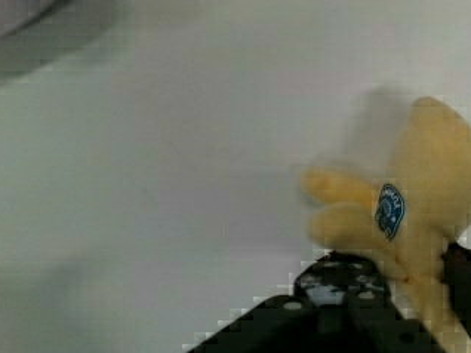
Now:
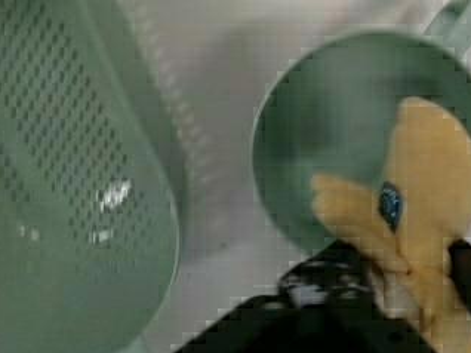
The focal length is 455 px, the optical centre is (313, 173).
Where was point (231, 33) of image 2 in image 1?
out of view
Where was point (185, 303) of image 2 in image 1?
out of view
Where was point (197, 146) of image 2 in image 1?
out of view
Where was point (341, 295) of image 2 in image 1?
on the gripper
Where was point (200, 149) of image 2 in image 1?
out of view
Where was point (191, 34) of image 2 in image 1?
out of view
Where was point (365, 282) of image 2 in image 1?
on the gripper
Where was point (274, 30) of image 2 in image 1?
out of view
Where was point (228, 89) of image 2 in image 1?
out of view
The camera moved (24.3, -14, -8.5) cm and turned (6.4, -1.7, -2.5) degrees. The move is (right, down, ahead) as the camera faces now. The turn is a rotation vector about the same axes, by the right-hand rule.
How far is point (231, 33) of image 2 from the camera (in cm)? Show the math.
In image 1: out of view, so can't triangulate
Estimated depth ≈ 31.9 cm
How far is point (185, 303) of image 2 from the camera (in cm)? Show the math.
In image 1: out of view, so can't triangulate
Estimated depth ≈ 28.2 cm
